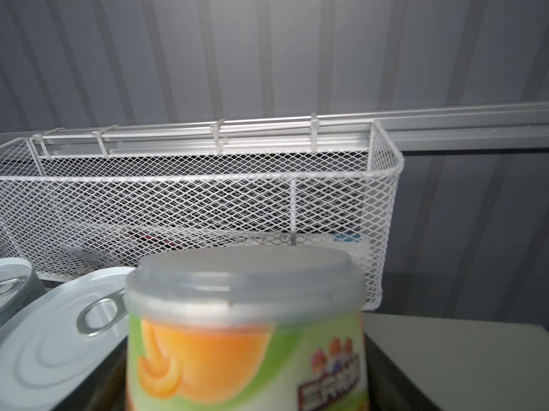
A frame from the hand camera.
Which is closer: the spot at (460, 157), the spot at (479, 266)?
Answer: The spot at (460, 157).
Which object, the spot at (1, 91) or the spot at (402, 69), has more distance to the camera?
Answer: The spot at (1, 91).
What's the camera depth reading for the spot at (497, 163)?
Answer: Approximately 0.254 metres.
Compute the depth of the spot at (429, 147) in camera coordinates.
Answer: Approximately 0.231 metres.
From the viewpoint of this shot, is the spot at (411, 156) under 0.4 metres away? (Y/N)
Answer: Y.
